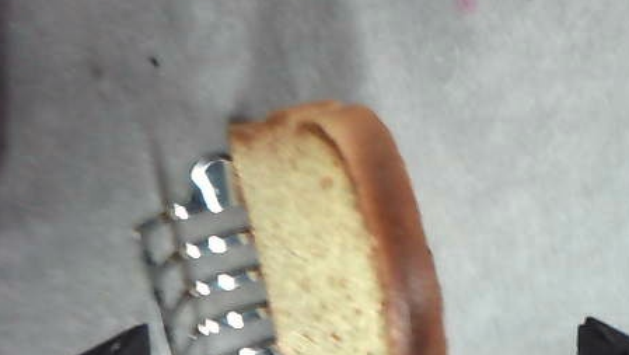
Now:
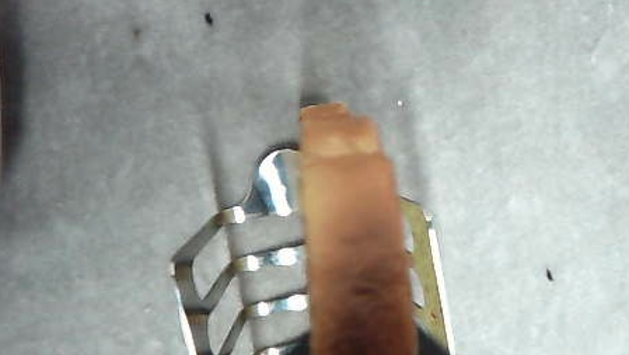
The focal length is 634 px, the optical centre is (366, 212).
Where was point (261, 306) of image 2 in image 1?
[201, 287]
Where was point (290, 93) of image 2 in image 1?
[219, 116]
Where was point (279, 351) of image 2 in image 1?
[217, 323]
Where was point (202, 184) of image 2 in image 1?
[150, 189]
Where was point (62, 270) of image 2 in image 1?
[36, 261]
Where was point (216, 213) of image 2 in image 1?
[162, 212]
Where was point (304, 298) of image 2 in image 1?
[238, 277]
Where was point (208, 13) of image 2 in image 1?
[154, 57]
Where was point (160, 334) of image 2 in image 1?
[117, 313]
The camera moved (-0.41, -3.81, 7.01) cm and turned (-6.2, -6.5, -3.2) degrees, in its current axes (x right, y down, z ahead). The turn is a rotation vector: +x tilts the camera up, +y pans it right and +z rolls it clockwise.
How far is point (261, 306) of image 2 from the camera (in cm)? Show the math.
In image 1: (201, 287)
Lens distortion: small
Without the rotation = (201, 287) rotated by (6.2, 6.5, 3.2) degrees = (275, 210)
Shift in y = 210 - 306 = -96 px
Pixels from centre = 210 - 212 = -2 px
Depth = (focal length * move down - pixels from centre * move ahead) / shift = (634 * (-3.81) - (-2) * 7.01) / (-96) = (-2415.54 - (-14.02)) / (-96) = -2401.52 / (-96) = 25.0 cm
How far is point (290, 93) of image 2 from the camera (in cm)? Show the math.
In image 1: (219, 116)
Lens distortion: small
Without the rotation = (219, 116) rotated by (6.2, 6.5, 3.2) degrees = (298, 41)
Shift in y = 41 - 93 = -52 px
Pixels from centre = 41 - 212 = -171 px
Depth = (focal length * move down - pixels from centre * move ahead) / shift = (634 * (-3.81) - (-171) * 7.01) / (-52) = (-2415.54 - (-1198.71)) / (-52) = -1216.83 / (-52) = 23.4 cm
